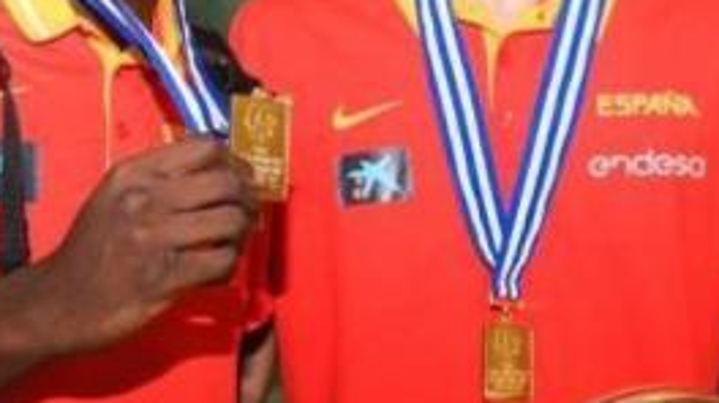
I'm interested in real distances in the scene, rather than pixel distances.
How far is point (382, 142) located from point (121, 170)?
1.09m

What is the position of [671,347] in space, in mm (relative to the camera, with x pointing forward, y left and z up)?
(2958, -473, -220)

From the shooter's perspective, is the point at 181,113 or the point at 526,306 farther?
the point at 526,306

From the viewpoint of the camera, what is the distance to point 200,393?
95.1 inches

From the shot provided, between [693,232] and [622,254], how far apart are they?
0.12 metres

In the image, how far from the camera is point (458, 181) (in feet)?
9.79

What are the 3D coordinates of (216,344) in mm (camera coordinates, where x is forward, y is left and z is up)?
(2478, 183, -182)

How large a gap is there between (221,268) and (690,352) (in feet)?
3.83

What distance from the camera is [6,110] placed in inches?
85.9

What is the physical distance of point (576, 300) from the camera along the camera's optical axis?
2947mm

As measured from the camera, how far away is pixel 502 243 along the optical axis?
2.94 metres

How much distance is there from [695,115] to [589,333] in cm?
38

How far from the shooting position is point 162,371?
7.81 ft

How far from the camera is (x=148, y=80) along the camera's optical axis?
7.85 feet

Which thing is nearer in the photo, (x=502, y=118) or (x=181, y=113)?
(x=181, y=113)

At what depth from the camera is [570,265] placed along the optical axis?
2958 mm

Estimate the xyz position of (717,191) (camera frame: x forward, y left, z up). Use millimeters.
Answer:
(2990, -551, 15)

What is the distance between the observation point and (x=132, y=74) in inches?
93.7

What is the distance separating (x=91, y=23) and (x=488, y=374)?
89cm

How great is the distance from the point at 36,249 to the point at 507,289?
933mm
